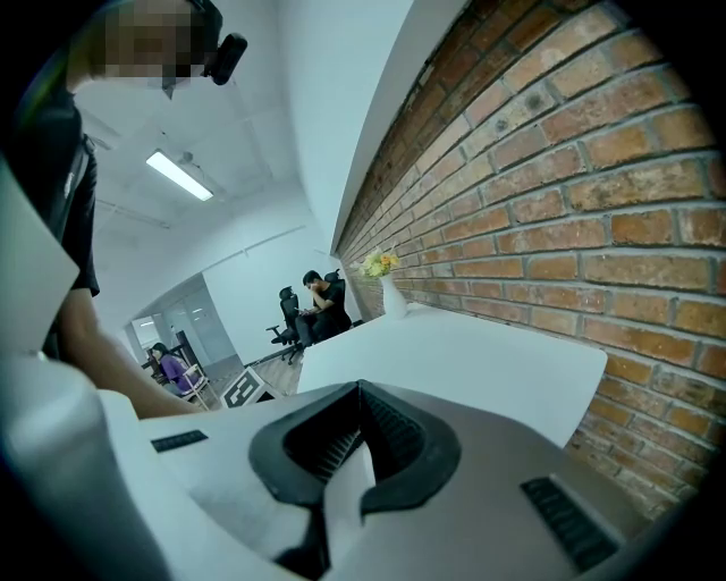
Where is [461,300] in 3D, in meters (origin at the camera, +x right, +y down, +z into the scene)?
(0.329, 0.024, 0.529)

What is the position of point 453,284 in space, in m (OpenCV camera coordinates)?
(0.307, -0.030, 0.543)

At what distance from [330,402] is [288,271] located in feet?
9.738

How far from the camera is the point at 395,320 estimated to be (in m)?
0.729

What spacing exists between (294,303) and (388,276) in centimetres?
210.2

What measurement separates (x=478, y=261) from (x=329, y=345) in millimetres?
644

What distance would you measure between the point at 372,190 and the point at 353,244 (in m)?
0.839

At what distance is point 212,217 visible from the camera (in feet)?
7.783

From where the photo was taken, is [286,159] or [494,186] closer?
[494,186]

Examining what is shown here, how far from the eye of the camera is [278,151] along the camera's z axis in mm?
1867

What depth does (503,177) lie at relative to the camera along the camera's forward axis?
0.252m

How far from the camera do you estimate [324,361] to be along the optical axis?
59.9cm

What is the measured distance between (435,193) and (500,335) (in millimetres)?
440

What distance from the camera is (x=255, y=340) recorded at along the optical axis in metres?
2.748

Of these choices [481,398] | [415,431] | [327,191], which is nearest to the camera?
[415,431]

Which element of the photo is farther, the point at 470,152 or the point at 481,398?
the point at 470,152

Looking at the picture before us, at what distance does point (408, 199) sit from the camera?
0.584m

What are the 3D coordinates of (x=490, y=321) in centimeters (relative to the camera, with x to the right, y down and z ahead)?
(36.8, 8.3, 42.5)

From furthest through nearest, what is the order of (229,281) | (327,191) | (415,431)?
(229,281) → (327,191) → (415,431)

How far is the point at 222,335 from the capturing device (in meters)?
2.807

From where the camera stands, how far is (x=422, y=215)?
55.6 cm

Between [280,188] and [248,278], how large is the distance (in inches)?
65.43

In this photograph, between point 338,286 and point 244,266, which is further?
point 244,266
